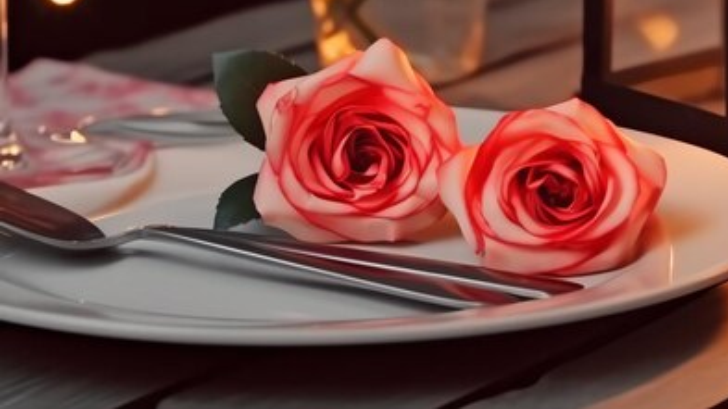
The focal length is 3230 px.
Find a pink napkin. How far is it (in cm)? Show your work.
Location: (91, 95)
Edges: (10, 93), (215, 97)
Span in the image = sqrt((215 - 10)**2 + (97 - 93)**2) = 205 px
Real span ~ 9.0 cm
Distance = focal length * real span / span in the image = 3230 * 9.0 / 205 = 141.8 cm
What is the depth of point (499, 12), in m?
1.51
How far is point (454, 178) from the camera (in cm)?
110.4
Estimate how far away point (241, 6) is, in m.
1.57
